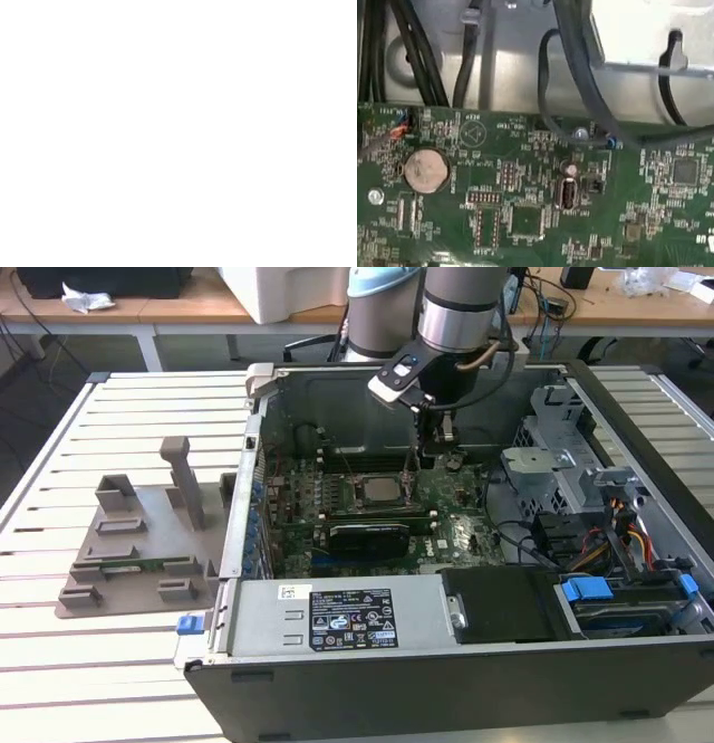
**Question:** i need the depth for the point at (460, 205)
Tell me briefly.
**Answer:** Approximately 20.0 cm.

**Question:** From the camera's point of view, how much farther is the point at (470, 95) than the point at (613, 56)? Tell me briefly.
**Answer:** About 9.3 cm further away.

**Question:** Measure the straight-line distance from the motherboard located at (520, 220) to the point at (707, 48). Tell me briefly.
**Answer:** Just about 11.5 cm.

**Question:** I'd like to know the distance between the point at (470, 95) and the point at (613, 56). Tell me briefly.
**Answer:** They're about 10.8 cm apart.

